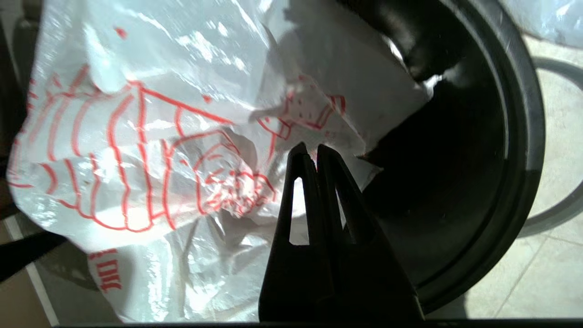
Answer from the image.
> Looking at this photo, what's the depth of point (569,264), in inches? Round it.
Relative to the camera, point (569,264) sits at a depth of 17 in.
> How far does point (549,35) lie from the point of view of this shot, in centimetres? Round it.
The distance between the lens and point (549,35) is 29 cm.
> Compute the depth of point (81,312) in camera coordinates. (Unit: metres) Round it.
From the viewpoint of this photo, point (81,312) is 0.80 m away.
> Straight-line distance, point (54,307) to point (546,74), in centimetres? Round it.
Measured in 3D, the distance from point (54,307) to point (546,74) is 120 cm.
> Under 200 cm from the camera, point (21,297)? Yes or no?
Yes.
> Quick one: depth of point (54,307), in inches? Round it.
From the viewpoint of this photo, point (54,307) is 33 in away.
